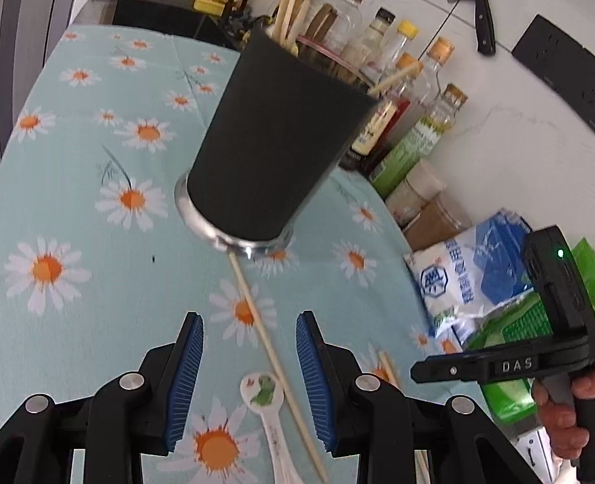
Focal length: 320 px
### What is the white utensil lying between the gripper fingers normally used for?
Scooping, stirring or eating food.

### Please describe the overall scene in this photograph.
A surface covered with a light blue, daisy-patterned cloth holds a black cylindrical container, some thin wooden sticks and a white spoon. Bottles, jars and plastic packages stand along the far right side, near a pale wall. Two black gripper fingers with blue ridged pads extend into the foreground, and a hand is partly visible at the right edge beside a black device.

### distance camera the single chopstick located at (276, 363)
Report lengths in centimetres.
22.2

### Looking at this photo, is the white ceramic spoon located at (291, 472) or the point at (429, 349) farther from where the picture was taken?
point at (429, 349)

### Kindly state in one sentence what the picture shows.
The picture shows a two-fingered gripper above a floral-covered surface with a black utensil container, wooden sticks, a spoon, and assorted bottles and packages.

